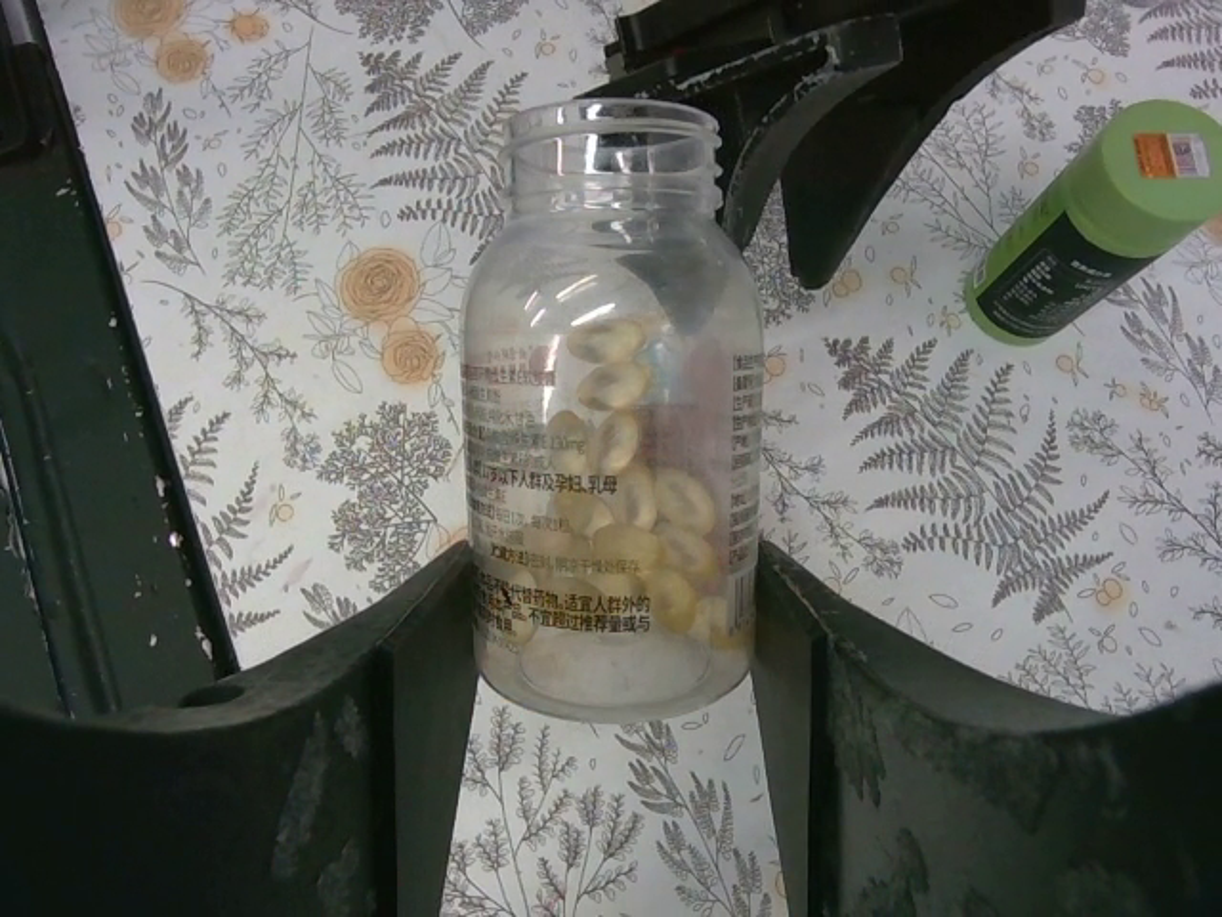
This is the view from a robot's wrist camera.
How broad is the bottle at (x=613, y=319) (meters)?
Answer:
0.046 meters.
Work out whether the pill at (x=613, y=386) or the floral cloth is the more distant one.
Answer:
The floral cloth.
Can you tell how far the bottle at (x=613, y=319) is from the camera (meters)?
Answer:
0.106 meters.
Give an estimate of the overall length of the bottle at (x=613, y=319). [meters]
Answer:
0.092 meters.
